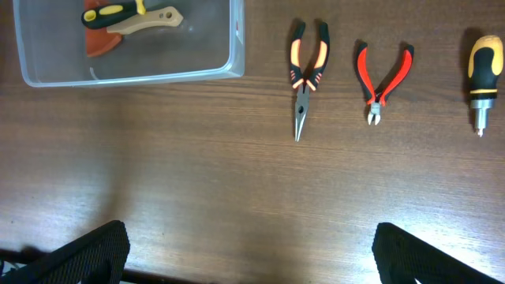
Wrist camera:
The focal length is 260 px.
Which one is closer to the lens, the container seen at (193, 51) or the stubby yellow-black screwdriver seen at (486, 57), in this image?
the stubby yellow-black screwdriver
Okay, and how long is the stubby yellow-black screwdriver seen at (486, 57)?
~115 mm
Tell me the distance between the stubby yellow-black screwdriver seen at (486, 57) and the container seen at (193, 51).
~389 mm
